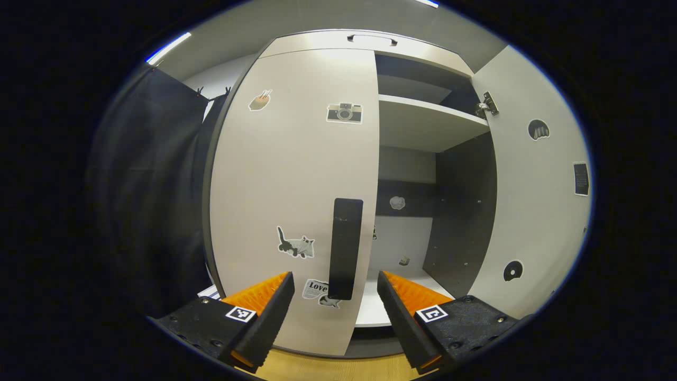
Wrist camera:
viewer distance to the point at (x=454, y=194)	36.7 cm
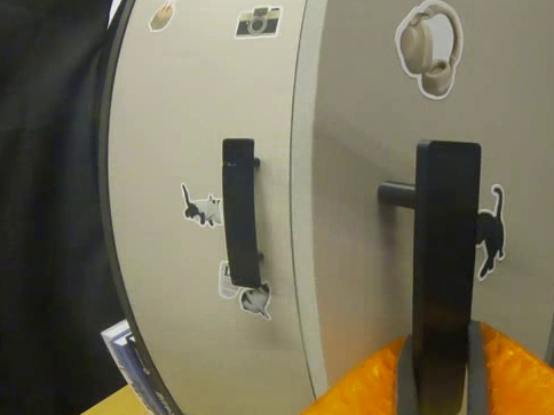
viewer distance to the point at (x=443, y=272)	10.0 cm
